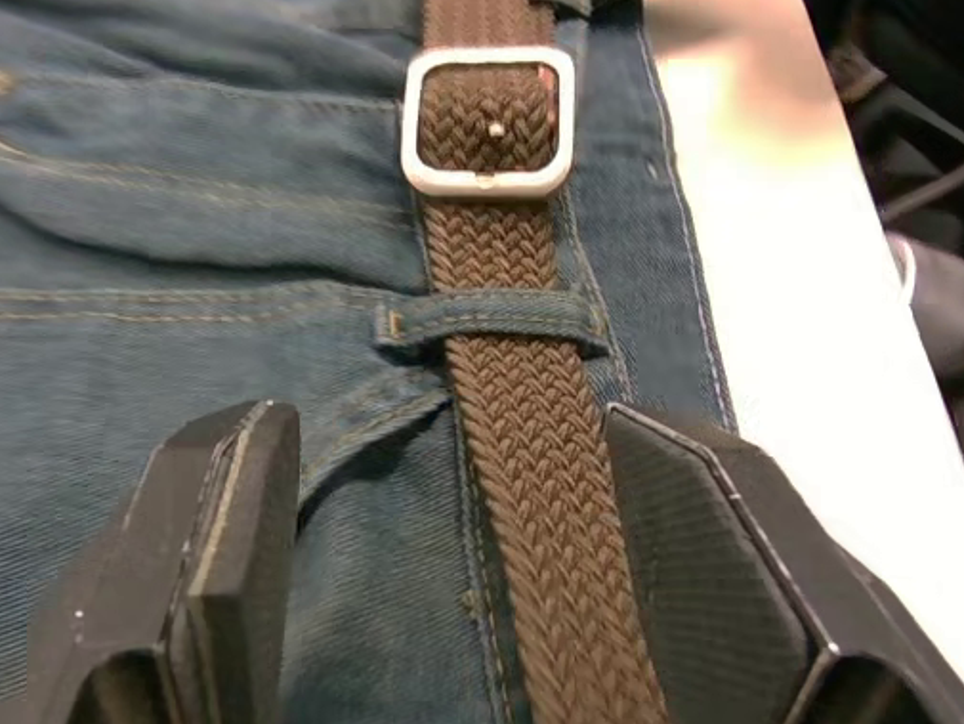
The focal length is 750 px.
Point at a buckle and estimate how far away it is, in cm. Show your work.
Location: (504, 186)
Opposite edges: (403, 122), (573, 122)
Apparent size = 573 - 403 = 170 px
True size ≈ 4.1 cm
Depth = focal length × true size / apparent size = 750 × 4.1 / 170 = 18.1 cm
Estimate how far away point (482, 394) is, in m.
0.15
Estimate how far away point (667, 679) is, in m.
0.08
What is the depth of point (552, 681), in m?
0.11
